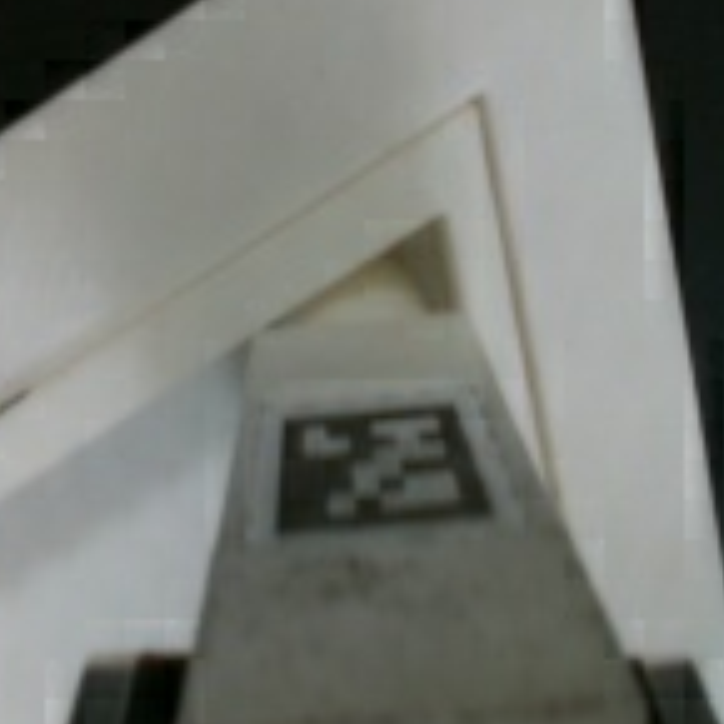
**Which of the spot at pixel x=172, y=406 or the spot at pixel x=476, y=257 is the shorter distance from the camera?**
the spot at pixel x=476, y=257

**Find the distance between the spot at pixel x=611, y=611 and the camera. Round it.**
12 cm

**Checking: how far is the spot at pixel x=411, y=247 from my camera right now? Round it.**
11 cm

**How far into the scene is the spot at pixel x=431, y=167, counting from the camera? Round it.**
11 cm

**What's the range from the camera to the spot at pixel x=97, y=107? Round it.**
10 cm

